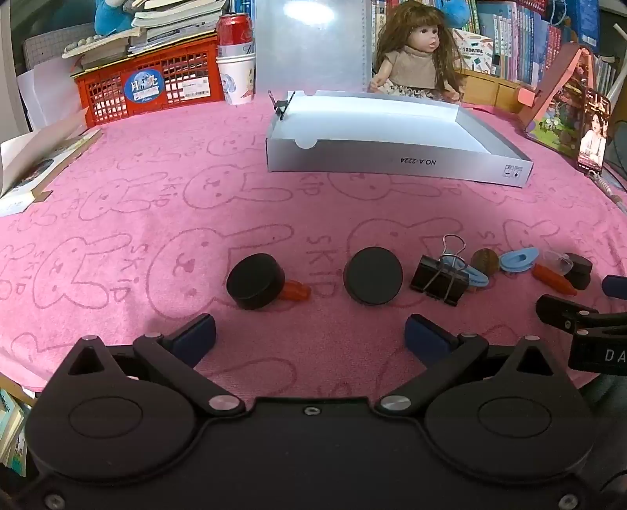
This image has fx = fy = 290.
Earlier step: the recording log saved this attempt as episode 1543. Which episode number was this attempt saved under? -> It was saved as episode 1543.
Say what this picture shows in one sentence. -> It shows a black gripper in front of small objects on a pink tablecloth, with an open box, a doll and books in the background.
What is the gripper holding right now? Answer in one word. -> Nothing
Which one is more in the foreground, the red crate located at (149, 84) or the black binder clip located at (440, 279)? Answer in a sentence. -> It's the black binder clip.
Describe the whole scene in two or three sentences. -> A black gripper reaches over a table covered with a pink cloth patterned with rabbits. Small items, including round black objects and a binder clip, lie in a row on the cloth, with an open, shallow silver-grey box behind them. Farther back are a red basket, a can, a paper cup, a long-haired doll and shelves of books.
